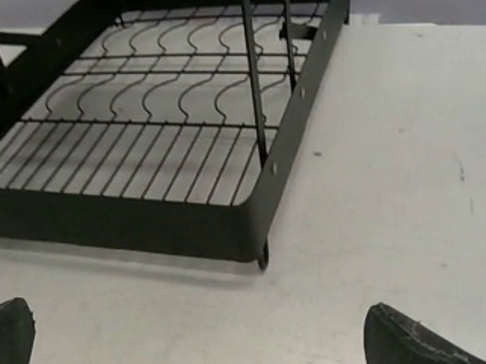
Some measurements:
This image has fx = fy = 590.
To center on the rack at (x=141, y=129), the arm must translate left.
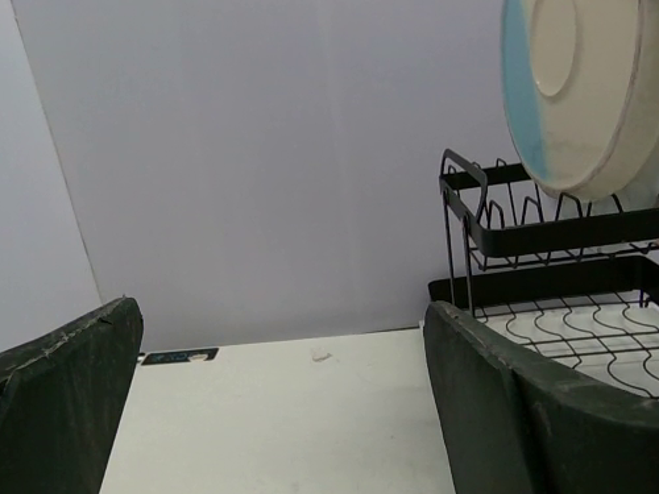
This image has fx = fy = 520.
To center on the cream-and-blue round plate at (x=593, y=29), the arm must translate right.
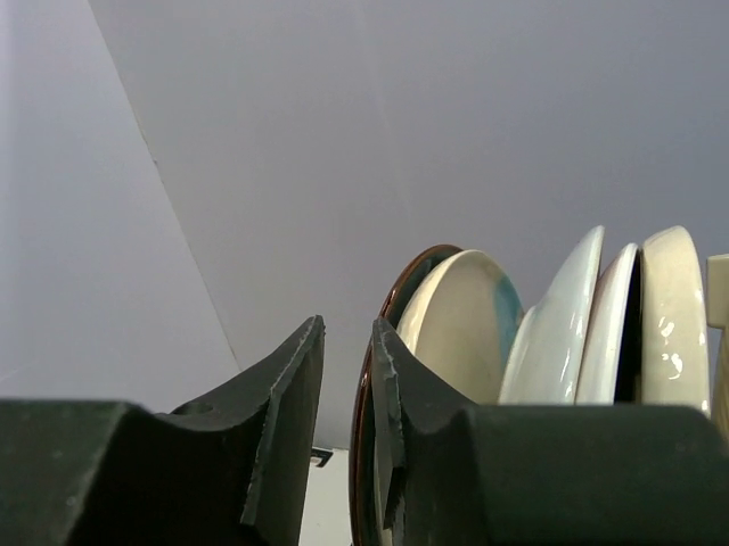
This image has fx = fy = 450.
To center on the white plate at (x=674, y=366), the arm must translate right.
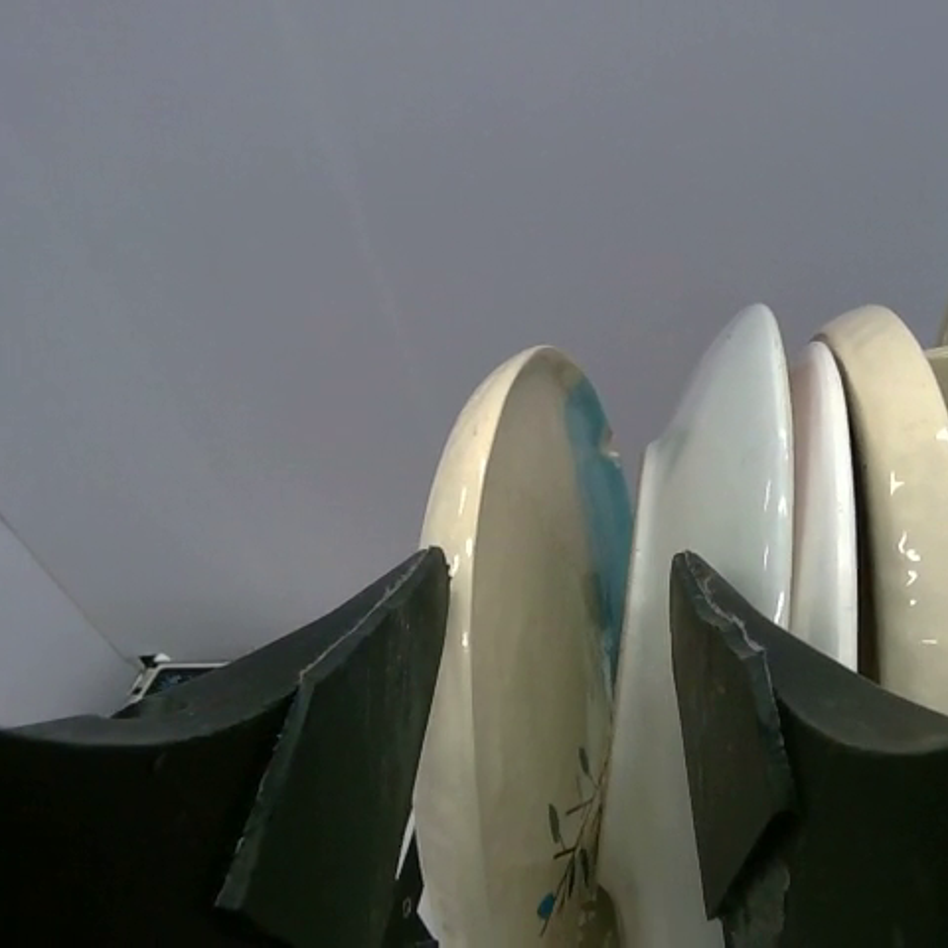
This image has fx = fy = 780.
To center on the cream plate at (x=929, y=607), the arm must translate right.
